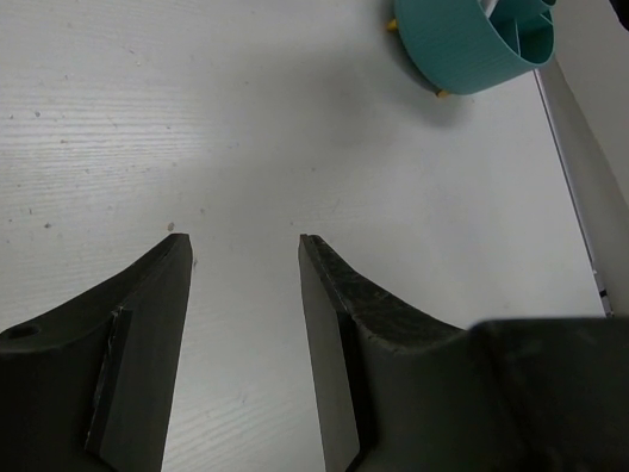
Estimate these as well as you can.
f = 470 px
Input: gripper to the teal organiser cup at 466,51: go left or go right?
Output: right
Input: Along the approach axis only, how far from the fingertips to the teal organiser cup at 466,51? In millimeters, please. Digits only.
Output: 273
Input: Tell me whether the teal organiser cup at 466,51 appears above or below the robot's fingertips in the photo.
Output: above
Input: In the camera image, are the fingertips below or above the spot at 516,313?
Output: above
